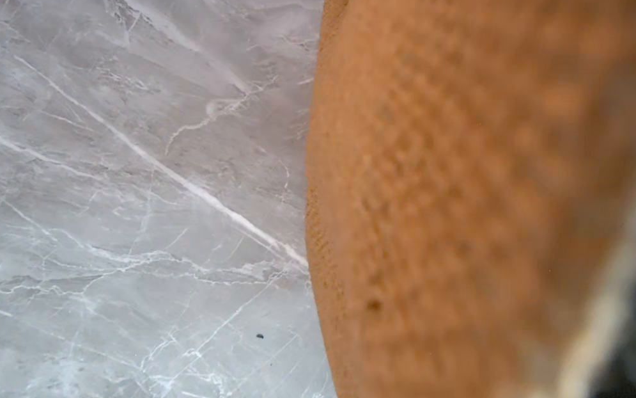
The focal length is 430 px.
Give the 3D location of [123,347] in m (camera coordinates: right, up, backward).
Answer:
(-0.106, -0.079, -0.269)

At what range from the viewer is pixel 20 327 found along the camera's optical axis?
275mm

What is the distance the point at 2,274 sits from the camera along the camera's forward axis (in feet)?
0.928

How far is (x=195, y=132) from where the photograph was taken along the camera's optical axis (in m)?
0.298

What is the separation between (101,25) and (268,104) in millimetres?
118

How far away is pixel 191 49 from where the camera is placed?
312mm

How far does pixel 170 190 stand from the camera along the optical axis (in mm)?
290

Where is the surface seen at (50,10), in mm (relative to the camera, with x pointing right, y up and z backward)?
(-168, 114, -323)

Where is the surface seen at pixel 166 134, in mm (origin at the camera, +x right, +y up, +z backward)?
(-91, 38, -298)

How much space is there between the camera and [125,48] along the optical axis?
314 mm

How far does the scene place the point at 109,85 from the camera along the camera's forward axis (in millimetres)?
308

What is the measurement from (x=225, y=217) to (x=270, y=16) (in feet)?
0.449

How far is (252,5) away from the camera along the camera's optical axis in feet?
1.044

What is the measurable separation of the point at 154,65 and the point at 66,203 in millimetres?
96

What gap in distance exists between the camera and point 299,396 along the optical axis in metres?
0.256

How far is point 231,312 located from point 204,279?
0.025 m
